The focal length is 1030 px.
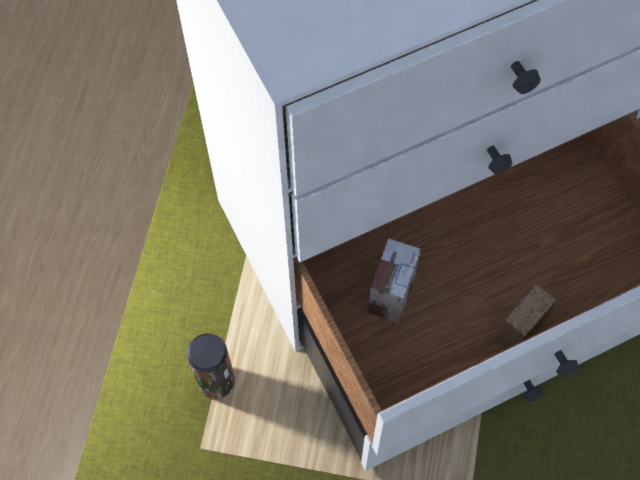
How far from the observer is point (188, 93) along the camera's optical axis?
8.645 ft

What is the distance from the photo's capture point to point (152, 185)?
2524 mm

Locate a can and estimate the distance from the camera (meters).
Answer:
[211,365], 1.336 meters

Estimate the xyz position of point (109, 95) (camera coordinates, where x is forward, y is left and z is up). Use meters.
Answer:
(2.634, 0.538, 0.370)

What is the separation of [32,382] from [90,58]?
34.43 inches

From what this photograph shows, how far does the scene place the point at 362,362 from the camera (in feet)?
4.250

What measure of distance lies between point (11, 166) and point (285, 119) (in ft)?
5.839

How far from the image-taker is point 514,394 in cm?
143.2

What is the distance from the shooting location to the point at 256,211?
49.40 inches

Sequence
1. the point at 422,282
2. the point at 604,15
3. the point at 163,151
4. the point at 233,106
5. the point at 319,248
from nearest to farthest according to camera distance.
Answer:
the point at 604,15, the point at 233,106, the point at 319,248, the point at 422,282, the point at 163,151

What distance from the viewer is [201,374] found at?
1351mm

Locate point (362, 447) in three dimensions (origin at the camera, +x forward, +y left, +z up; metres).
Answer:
(1.347, -0.056, -0.271)

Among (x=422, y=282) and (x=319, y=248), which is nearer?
(x=319, y=248)

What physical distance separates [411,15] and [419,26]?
0.014 m

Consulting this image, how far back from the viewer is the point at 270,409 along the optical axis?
1.449 meters

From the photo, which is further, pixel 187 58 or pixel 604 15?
pixel 187 58

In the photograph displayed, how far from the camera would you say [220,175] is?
143.7 cm

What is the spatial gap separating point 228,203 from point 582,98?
21.75 inches
